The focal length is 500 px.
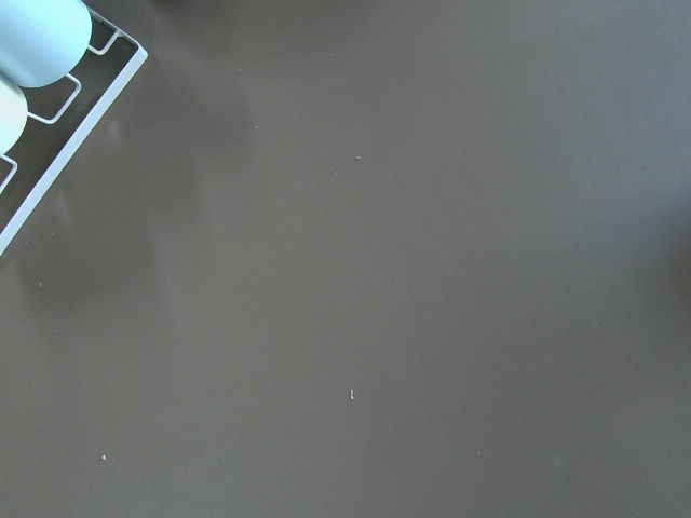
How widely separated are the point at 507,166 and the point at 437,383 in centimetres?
18.4

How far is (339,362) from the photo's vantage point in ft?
1.32

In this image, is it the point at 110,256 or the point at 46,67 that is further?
the point at 110,256

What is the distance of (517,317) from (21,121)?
0.39 m

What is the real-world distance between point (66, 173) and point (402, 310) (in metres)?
0.31

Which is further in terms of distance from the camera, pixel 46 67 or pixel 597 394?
pixel 597 394

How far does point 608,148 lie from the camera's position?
16.00 inches

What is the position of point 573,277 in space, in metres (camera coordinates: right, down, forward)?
(0.181, 0.013, 0.400)

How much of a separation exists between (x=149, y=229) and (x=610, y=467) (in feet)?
1.36

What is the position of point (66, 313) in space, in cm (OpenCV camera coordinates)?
(-23.2, 4.3, 41.7)

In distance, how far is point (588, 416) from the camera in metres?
0.39

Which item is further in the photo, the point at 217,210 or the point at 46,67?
the point at 217,210

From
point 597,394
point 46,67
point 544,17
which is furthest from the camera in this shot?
point 544,17

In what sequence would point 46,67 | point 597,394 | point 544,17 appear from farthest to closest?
point 544,17 → point 597,394 → point 46,67

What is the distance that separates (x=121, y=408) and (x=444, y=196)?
314mm

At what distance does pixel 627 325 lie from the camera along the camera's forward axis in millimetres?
395

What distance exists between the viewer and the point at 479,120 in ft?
1.36

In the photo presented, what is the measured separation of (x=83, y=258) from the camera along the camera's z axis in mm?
420

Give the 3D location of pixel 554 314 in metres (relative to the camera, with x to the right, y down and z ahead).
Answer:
(0.165, 0.042, 0.398)

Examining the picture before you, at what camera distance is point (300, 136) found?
41.9 centimetres

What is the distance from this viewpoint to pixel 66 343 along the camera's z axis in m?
0.41

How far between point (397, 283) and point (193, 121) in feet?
0.72

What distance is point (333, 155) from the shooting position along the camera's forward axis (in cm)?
41.7
